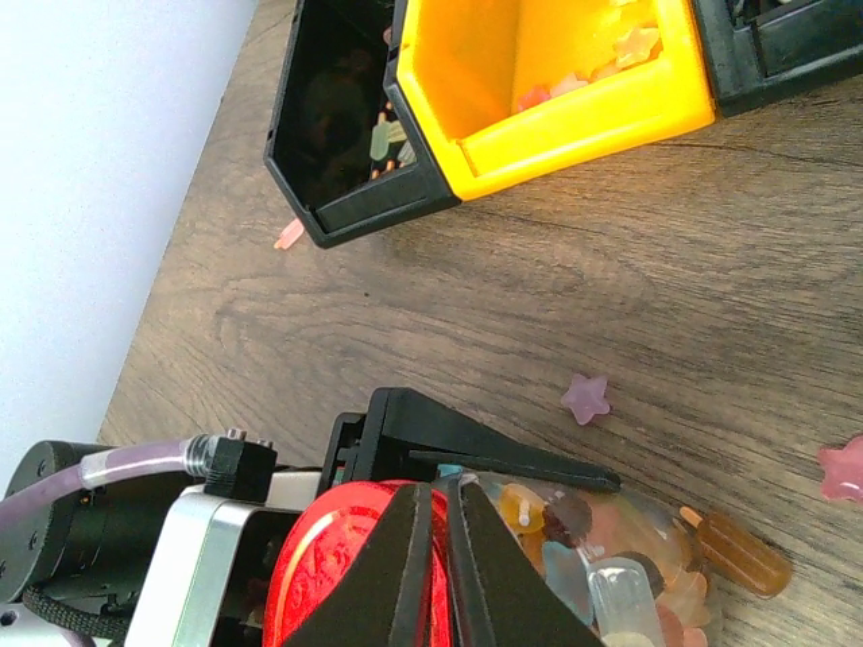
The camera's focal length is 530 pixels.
Q: Depth check: which is nearer the camera, the brown ice-pop or the purple star seen at (585, 401)?
A: the brown ice-pop
Q: Depth check: which is nearer the camera, the pink star seen at (843, 464) or the red lid?
A: the red lid
Q: Looking at the picture, what's the actual width of the brown ice-pop? No need to be exact.
A: roughly 17 millimetres
Q: Estimate the distance that separates the brown ice-pop seen at (742, 558) and the red lid seen at (325, 539). No need to be exact.
A: roughly 139 millimetres
